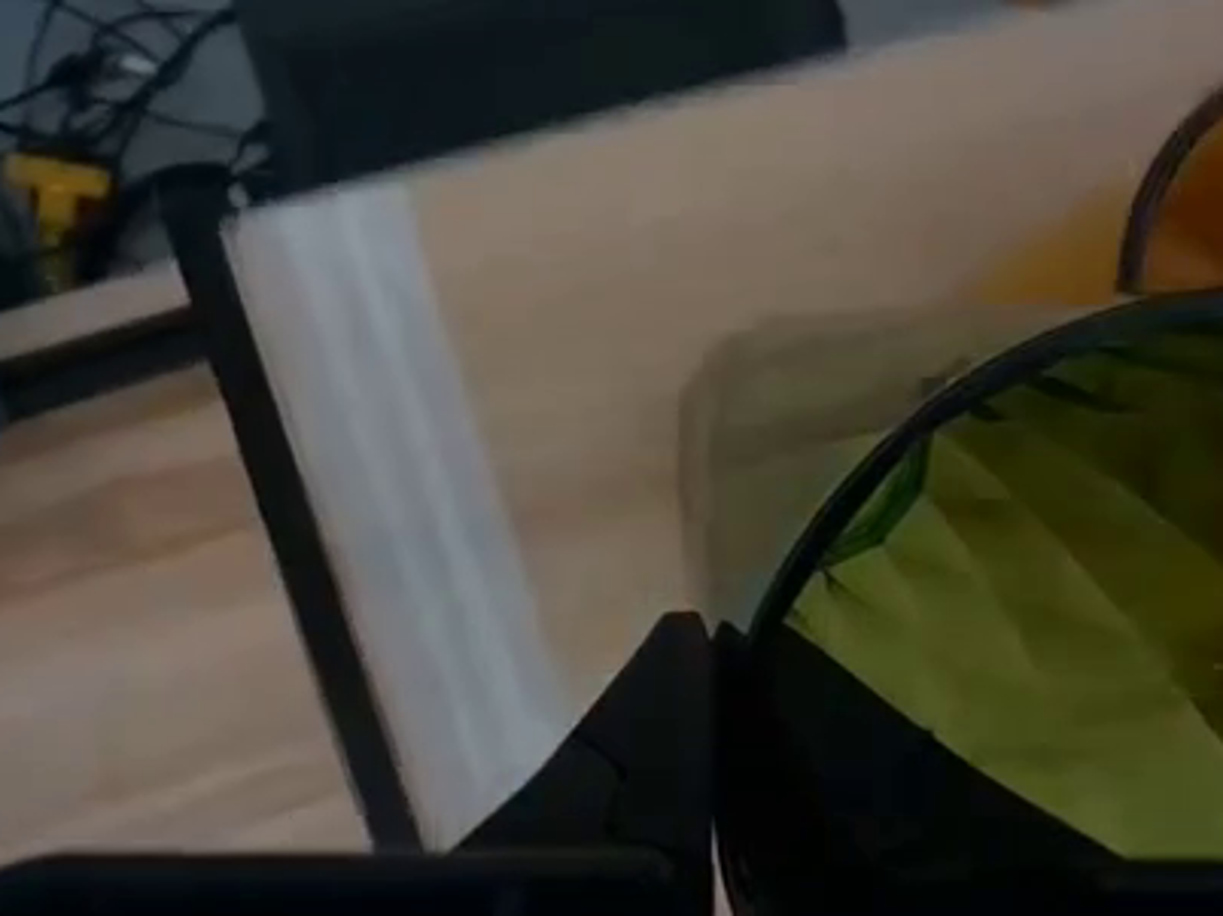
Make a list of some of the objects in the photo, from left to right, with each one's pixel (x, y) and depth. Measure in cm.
- yellow connector: [59, 190]; 110.0 cm
- black metal frame: [193, 202]; 23.2 cm

